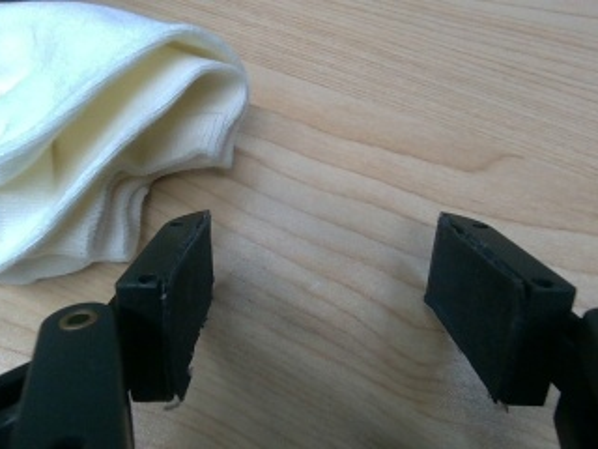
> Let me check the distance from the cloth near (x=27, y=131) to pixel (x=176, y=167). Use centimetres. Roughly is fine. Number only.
4
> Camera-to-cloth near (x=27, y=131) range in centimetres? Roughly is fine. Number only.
8
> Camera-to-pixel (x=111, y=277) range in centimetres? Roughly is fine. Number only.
11
